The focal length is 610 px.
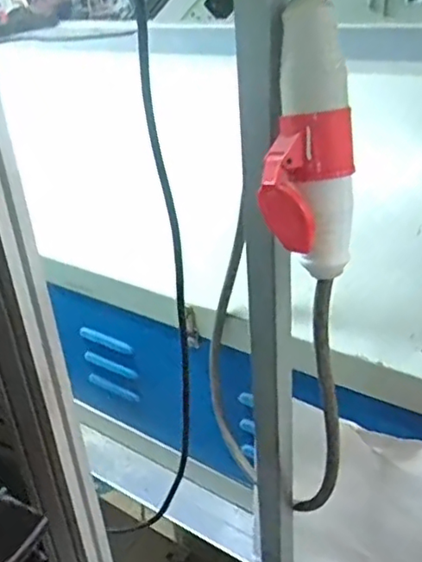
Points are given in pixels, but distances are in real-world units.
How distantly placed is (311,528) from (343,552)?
5.0 cm

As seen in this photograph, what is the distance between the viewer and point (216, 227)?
0.73 m

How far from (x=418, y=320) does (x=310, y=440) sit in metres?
0.20

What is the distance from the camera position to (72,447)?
521mm

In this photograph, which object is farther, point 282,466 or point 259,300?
point 282,466

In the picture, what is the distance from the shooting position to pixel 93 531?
560mm

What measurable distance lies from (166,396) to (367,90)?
0.53 metres

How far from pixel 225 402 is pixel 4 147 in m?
0.52

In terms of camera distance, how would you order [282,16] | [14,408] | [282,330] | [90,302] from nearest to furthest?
[282,16] → [14,408] → [282,330] → [90,302]

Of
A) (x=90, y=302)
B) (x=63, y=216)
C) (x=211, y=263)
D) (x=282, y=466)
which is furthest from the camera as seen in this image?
(x=90, y=302)

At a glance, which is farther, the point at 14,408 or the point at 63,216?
the point at 63,216

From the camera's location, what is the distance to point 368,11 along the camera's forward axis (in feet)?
6.93

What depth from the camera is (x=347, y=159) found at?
0.45 meters

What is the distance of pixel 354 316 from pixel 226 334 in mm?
172

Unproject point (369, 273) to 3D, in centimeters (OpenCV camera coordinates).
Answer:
(18.5, -0.8, 71.0)

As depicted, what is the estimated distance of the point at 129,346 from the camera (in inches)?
37.01

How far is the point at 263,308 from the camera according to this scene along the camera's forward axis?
21.87 inches

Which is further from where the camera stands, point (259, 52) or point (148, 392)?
point (148, 392)

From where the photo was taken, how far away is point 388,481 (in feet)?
2.31

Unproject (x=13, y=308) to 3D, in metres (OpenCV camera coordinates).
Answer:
(-0.144, 0.020, 0.445)

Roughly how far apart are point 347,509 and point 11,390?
46.4 centimetres

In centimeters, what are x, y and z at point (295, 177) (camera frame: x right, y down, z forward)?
(6.1, -7.4, 44.1)

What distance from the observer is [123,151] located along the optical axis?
769mm
